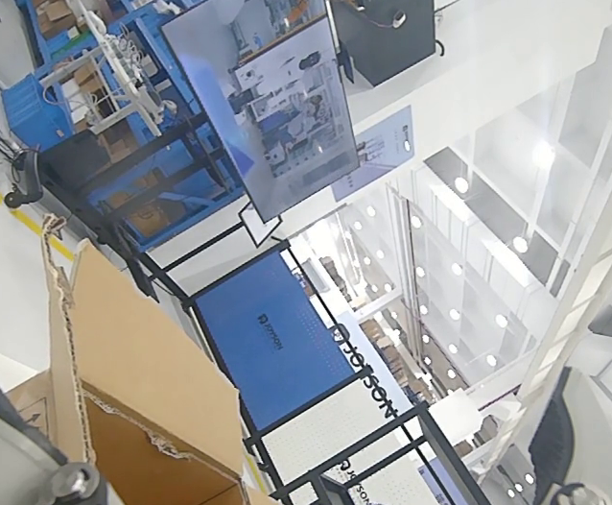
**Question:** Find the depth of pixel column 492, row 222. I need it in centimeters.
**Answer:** About 603.6cm

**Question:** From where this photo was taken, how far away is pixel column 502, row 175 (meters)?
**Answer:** About 5.688m

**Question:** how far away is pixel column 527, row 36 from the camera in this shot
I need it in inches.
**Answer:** About 140.7in

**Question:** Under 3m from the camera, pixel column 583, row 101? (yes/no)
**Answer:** No

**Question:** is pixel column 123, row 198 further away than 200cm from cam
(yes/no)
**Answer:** Yes

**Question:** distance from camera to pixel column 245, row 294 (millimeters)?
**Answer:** About 3901mm

